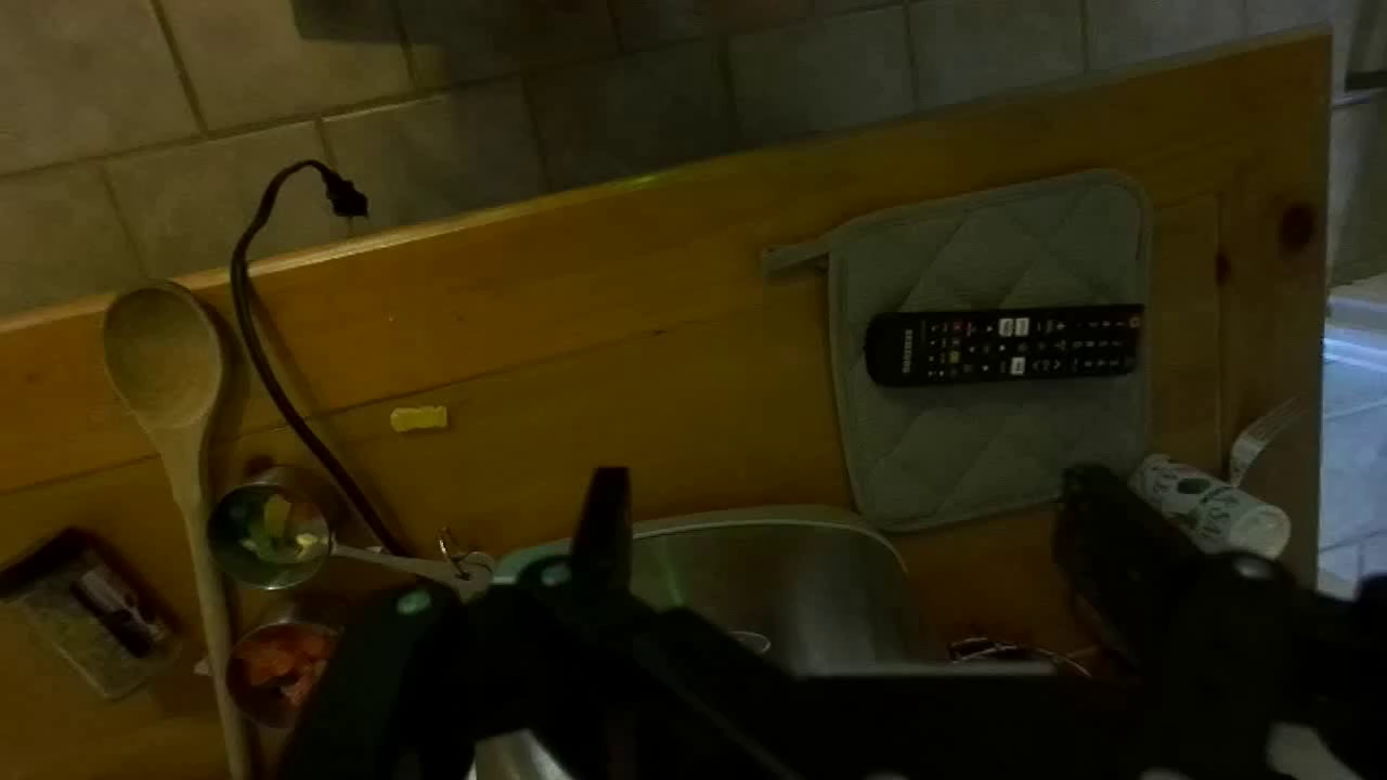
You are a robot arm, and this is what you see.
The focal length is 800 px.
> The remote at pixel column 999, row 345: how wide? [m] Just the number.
0.043
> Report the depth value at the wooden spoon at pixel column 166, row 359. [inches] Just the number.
16.0
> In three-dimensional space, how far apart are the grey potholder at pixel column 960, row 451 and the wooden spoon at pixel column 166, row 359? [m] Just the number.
0.456
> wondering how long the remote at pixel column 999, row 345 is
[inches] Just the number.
6.8
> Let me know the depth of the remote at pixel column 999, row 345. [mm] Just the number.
473
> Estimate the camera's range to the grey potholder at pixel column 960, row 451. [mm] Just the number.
513
